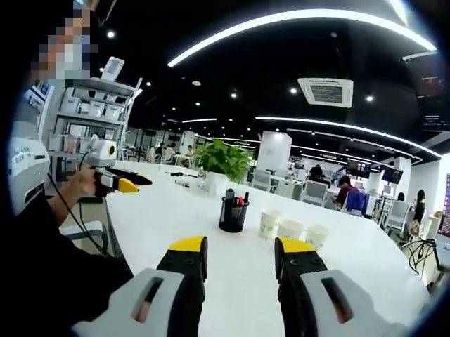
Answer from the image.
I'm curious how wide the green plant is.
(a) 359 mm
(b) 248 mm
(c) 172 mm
c
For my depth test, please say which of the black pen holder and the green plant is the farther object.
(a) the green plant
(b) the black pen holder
a
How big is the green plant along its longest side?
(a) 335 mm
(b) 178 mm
a
